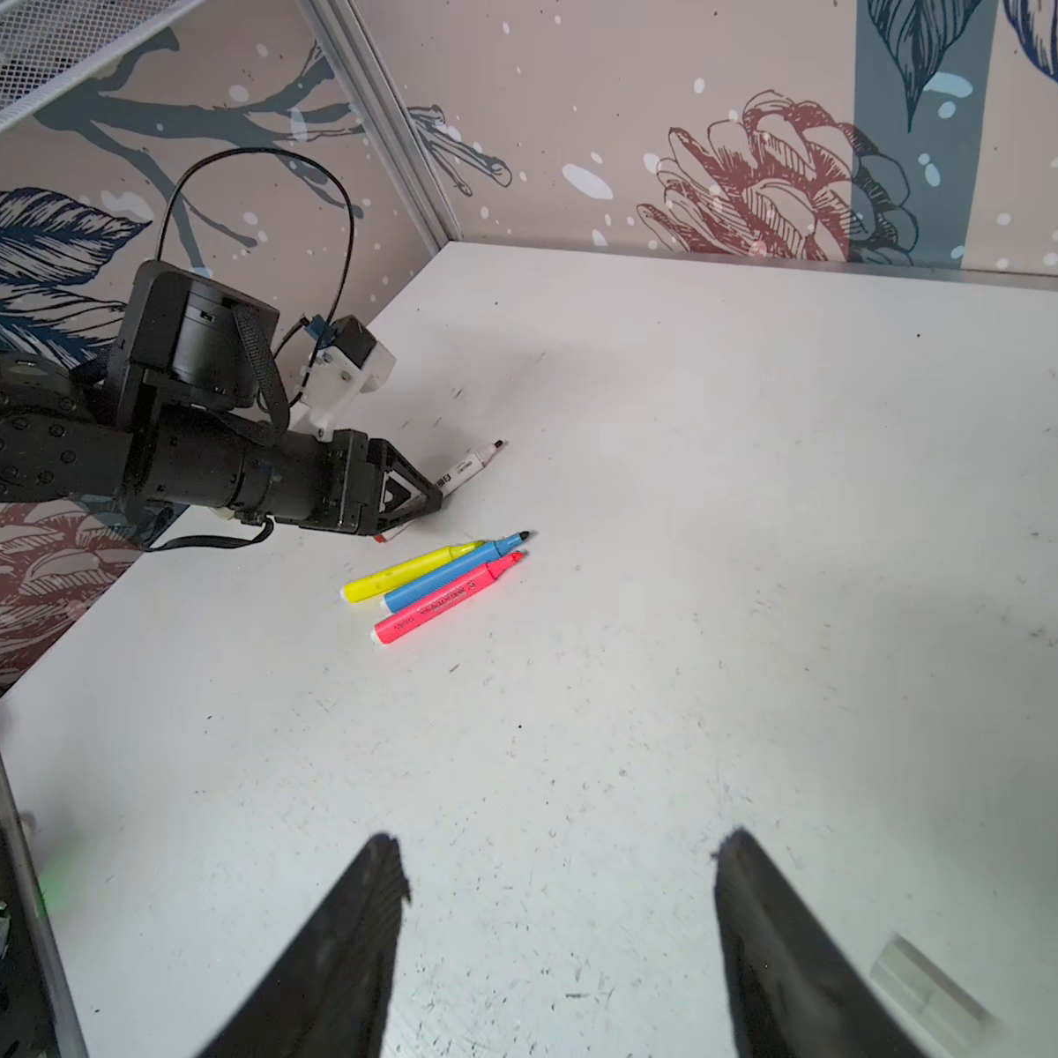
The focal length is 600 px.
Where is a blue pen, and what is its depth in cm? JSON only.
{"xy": [495, 548], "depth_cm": 43.8}
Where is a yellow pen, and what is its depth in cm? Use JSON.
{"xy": [418, 567], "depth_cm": 45.4}
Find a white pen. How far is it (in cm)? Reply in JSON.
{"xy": [483, 453], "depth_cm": 52.0}
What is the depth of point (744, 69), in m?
0.473
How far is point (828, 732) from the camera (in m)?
0.302
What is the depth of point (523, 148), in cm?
66.2
